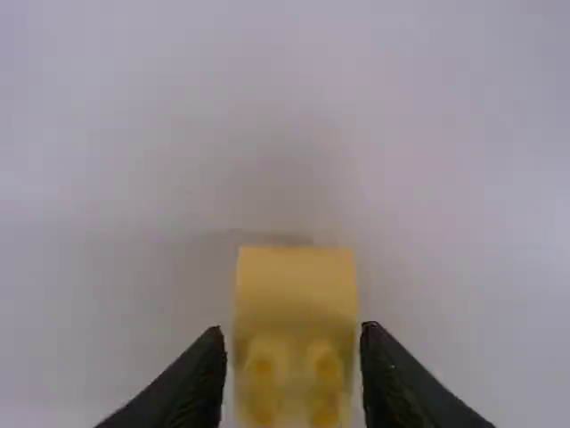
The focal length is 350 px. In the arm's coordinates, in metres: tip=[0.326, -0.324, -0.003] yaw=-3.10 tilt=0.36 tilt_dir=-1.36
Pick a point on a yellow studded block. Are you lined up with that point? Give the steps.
Yellow studded block: pixel (296, 299)
Spot straight below the gripper: (294, 343)
Offset right in the image ≈ 0.001 m
Offset up in the image ≈ 0.017 m
Image right, in the arm's axes = (cos(yaw), sin(yaw)) = (cos(-3.10), sin(-3.10)) = (-0.999, -0.042)
Image up, in the arm's axes = (-sin(yaw), cos(yaw)) = (0.042, -0.999)
Move = offset right × image right + offset up × image up = 0.001 × (-0.999, -0.042) + 0.017 × (0.042, -0.999) = (0.000, -0.017) m
Target = tip + move = (0.326, -0.324) + (0.000, -0.017) = (0.326, -0.341) m
Distance to move = √(0.000² + (-0.017)²) = 0.017 m
Lined up (within 0.02 m)? 0.017 < 0.02, so yes
